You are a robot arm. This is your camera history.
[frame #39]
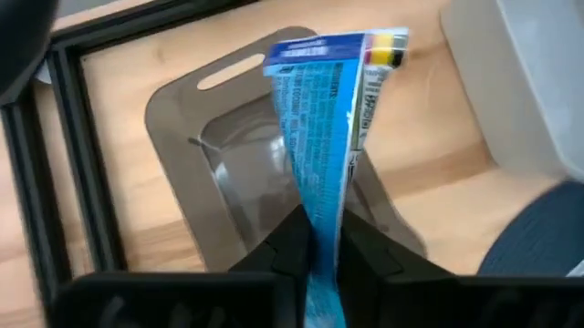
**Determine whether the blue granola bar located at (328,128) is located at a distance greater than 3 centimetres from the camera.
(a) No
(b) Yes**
b

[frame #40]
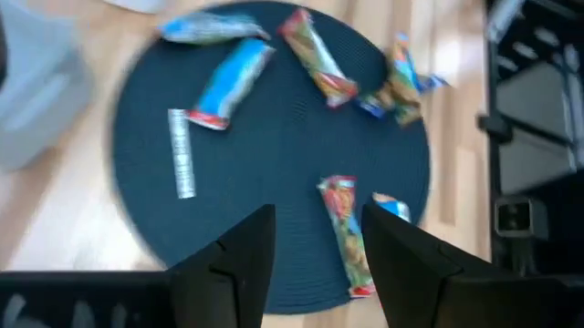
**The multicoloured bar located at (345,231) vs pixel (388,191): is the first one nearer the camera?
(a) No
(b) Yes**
b

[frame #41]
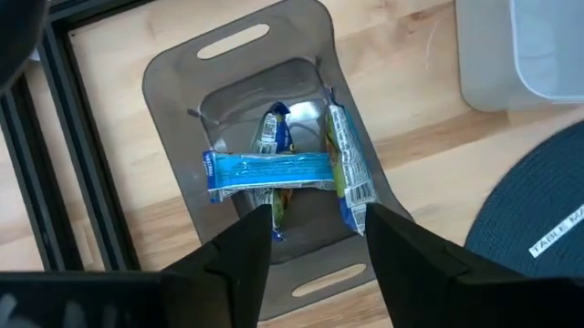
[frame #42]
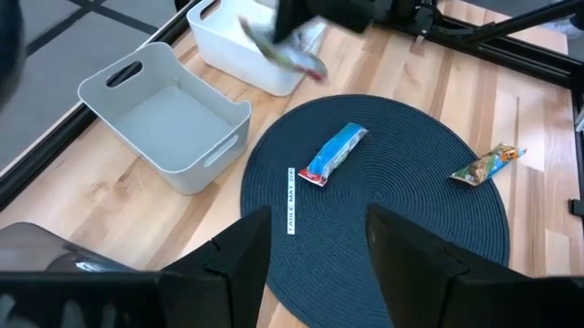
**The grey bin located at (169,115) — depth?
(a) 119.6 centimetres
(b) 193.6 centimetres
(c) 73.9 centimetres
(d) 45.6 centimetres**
d

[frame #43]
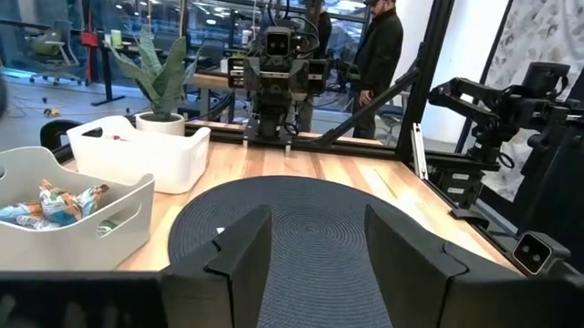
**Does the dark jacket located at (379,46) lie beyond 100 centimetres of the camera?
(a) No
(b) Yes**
b

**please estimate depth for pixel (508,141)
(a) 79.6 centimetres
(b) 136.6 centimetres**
a

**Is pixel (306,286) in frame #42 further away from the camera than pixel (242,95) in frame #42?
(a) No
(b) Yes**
a

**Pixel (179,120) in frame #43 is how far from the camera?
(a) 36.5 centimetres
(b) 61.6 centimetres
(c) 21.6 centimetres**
b

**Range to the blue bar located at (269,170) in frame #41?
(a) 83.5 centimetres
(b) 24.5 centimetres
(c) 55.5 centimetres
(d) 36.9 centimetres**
b

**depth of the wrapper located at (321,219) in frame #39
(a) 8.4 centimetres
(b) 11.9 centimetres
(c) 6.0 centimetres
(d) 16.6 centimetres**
a

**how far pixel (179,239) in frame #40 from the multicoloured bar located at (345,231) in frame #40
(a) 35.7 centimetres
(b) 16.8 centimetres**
b

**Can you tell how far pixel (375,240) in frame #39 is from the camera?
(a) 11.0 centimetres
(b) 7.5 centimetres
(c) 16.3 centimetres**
b

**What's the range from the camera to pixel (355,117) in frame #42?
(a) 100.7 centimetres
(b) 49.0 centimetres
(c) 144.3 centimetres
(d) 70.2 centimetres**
b

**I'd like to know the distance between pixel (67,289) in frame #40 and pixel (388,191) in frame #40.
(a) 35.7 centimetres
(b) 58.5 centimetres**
a

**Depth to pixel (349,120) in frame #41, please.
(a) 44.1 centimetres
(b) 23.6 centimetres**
b

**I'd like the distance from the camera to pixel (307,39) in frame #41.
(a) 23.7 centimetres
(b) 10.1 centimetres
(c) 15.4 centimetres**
a

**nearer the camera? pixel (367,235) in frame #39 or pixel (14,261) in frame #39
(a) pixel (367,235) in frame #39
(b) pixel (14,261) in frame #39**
a

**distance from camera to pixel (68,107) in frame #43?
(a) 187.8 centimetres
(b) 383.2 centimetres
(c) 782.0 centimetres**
b

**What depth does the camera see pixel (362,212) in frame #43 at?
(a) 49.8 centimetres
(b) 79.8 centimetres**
a

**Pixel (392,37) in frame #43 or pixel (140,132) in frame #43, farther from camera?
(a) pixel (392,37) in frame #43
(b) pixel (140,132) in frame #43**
a

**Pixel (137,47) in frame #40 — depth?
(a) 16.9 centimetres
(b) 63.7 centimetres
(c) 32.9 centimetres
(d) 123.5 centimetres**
c

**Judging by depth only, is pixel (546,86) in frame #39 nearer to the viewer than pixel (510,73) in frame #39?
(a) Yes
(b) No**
b

